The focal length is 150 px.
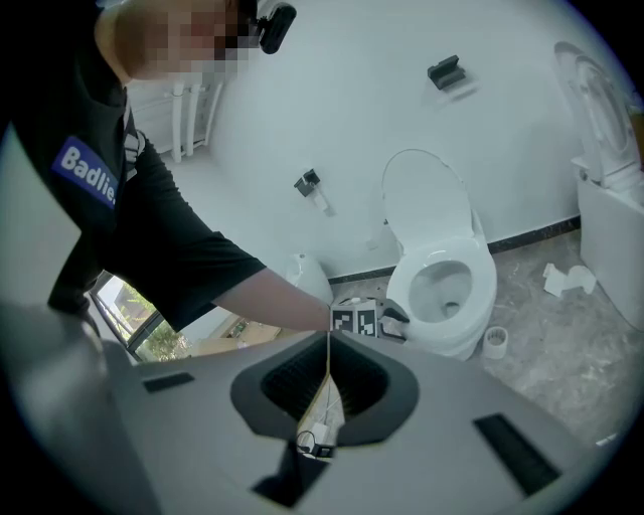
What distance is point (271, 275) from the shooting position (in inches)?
11.02

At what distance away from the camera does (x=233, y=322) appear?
46.59 inches

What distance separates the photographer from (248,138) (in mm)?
1142

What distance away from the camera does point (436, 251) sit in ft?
1.788

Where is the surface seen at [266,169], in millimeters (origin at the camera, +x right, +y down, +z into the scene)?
(-549, -812, 1261)

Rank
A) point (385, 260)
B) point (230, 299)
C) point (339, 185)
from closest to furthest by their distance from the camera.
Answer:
1. point (230, 299)
2. point (339, 185)
3. point (385, 260)

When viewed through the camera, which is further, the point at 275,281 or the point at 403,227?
the point at 403,227

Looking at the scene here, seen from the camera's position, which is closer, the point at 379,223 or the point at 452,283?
the point at 452,283

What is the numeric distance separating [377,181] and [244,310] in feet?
3.173

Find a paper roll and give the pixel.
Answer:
(494, 342)

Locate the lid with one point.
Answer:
(426, 200)

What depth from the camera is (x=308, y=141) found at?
923mm

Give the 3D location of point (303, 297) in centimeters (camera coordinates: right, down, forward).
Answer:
(-4.3, 8.2, 29.5)

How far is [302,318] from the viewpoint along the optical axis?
0.282 meters

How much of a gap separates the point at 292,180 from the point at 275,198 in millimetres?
321

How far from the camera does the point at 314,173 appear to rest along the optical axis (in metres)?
1.047

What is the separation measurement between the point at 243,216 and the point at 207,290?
1.767 m

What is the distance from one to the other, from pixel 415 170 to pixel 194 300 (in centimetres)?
77.5

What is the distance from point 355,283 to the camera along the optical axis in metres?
1.501
